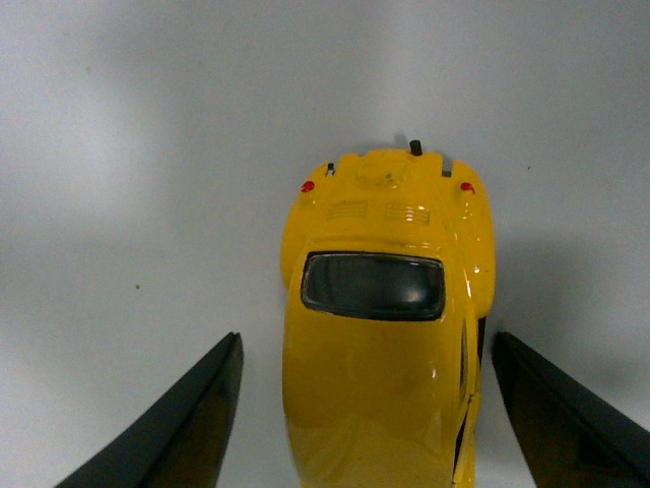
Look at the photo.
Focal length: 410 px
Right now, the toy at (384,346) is 2.9 cm from the gripper tips.
